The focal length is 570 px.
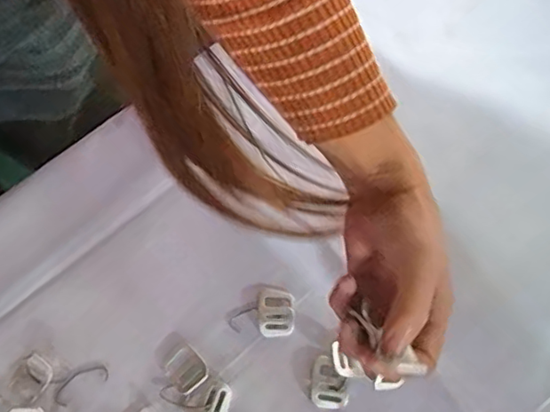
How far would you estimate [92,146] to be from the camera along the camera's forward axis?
473 millimetres

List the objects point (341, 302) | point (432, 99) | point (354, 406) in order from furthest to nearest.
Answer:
point (432, 99), point (354, 406), point (341, 302)

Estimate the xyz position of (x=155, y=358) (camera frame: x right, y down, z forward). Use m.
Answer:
(-0.084, 0.107, 0.407)

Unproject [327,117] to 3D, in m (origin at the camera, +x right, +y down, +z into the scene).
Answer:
(0.030, -0.050, 0.321)

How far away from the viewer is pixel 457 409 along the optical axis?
38.0 cm

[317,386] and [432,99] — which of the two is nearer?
[317,386]

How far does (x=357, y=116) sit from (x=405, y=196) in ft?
0.172

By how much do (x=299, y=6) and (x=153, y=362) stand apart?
0.260 meters

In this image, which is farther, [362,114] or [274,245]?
[274,245]

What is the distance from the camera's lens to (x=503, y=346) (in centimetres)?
39.2

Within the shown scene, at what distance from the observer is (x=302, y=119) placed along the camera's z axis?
0.327 m

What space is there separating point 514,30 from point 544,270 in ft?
0.718

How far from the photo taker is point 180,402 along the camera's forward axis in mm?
389

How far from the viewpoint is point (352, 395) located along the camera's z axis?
15.16 inches

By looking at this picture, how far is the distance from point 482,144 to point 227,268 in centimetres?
22.6

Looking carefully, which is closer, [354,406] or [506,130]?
[354,406]

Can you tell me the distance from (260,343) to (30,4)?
0.945ft

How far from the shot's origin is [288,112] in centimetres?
32.8

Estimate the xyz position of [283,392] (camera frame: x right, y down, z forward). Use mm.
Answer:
(6, 128, 391)

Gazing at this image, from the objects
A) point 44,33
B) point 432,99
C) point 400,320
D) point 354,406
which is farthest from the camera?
point 432,99

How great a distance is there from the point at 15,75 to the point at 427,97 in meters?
0.329

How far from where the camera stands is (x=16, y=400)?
1.308ft

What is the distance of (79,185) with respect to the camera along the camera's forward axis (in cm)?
46.8
